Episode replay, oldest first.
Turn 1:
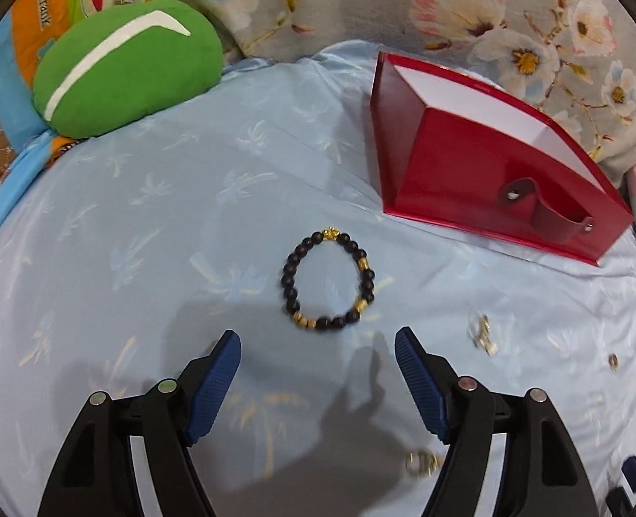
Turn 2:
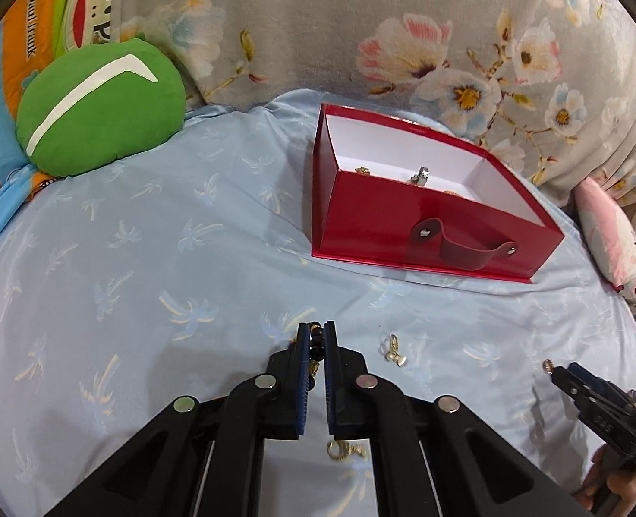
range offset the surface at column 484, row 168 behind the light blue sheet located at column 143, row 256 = 0.202 meters.
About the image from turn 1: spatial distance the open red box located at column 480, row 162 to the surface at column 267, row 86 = 0.320 meters.
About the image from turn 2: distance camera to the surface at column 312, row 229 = 0.279 meters.
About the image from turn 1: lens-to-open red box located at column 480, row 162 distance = 0.151 meters.
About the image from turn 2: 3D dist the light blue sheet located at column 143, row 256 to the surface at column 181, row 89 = 0.401 meters.
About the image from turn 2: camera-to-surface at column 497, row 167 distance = 0.381 meters.
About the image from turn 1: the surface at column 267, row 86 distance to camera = 0.330 meters.
